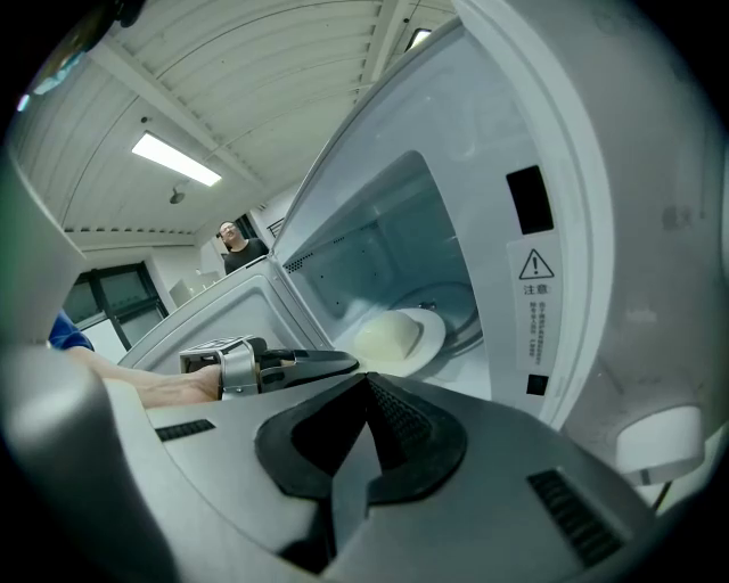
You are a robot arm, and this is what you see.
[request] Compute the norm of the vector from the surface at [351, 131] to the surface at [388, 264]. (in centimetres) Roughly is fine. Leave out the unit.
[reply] 38
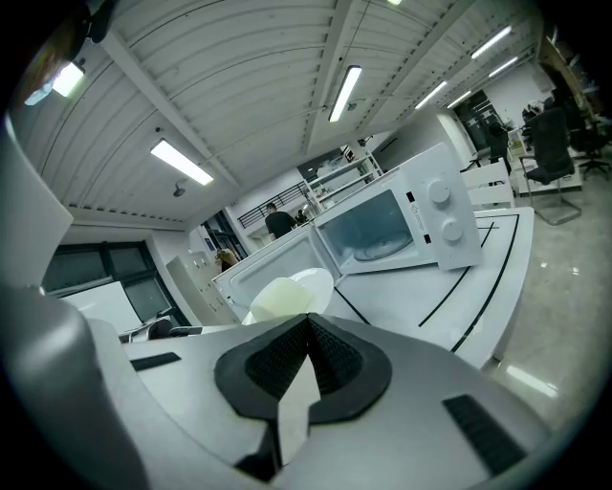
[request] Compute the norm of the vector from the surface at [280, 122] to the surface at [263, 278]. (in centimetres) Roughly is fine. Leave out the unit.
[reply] 272
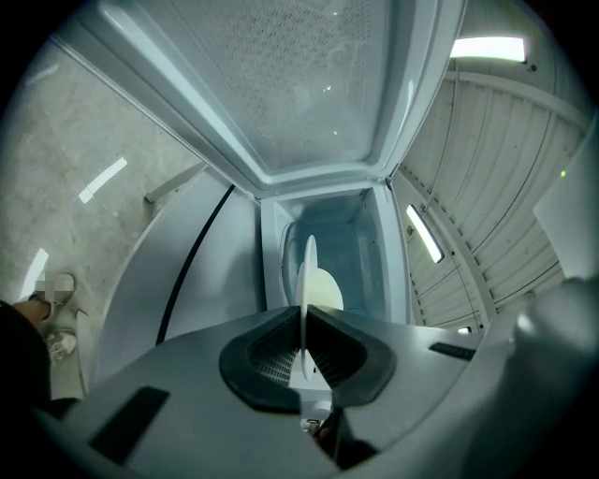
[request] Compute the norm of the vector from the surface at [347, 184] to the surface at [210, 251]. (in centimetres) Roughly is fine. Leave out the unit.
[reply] 23
